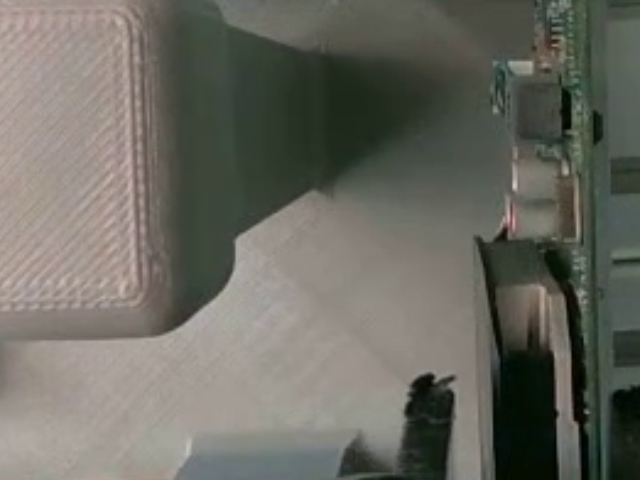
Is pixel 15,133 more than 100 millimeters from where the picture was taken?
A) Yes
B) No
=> B
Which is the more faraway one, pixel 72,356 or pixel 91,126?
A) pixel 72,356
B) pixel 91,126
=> A
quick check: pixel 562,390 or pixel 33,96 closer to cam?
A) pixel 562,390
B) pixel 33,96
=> B
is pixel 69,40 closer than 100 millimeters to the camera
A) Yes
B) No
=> A
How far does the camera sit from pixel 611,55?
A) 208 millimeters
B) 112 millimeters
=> A
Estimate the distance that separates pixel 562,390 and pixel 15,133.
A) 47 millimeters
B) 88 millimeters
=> B
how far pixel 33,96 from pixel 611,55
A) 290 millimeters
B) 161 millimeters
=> B
